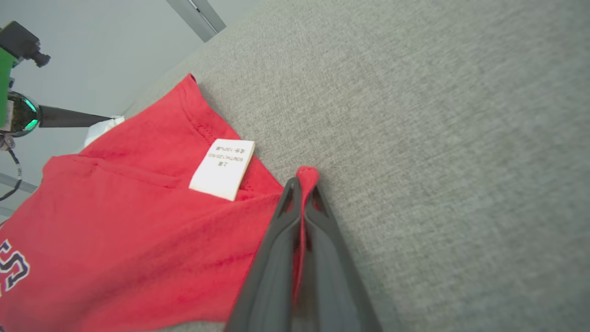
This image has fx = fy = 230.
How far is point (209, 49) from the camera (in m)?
0.223
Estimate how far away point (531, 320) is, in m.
0.053
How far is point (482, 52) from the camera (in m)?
0.087
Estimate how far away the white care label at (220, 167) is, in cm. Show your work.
True size ≈ 3.2 cm
Edges: (211, 194), (232, 139)
Apparent size = √((232 − 211)² + (194 − 139)²) = 59 px
Distance from the camera = focal length × true size ÷ apparent size = 230 × 3.2 ÷ 59 = 12.5 cm
